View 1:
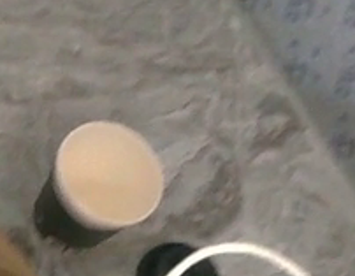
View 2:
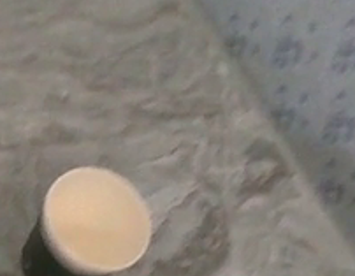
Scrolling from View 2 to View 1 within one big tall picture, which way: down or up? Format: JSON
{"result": "down"}
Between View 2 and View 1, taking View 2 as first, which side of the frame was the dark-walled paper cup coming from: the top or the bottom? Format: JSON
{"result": "the bottom"}
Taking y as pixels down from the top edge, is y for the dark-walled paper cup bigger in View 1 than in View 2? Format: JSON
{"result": "no"}
